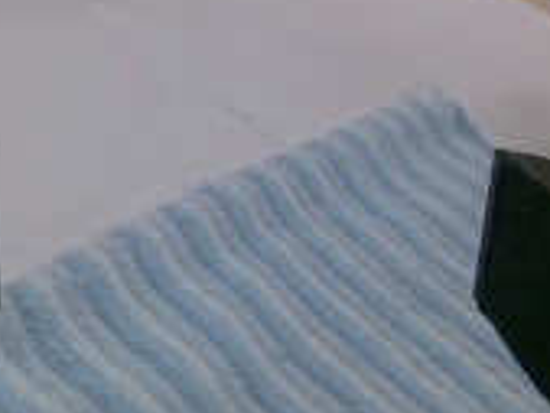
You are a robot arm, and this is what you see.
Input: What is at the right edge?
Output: A dark, angular gripper finger
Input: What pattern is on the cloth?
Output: Blue and white stripes
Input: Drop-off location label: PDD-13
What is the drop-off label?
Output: The drop-off label is PDD-13.
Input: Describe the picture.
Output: A blue and white striped cloth lies on a pale surface, with a dark gripper part at the right edge.
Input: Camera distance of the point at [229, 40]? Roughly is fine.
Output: About 34 cm from the camera.
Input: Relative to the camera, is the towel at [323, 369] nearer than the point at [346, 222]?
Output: Yes.
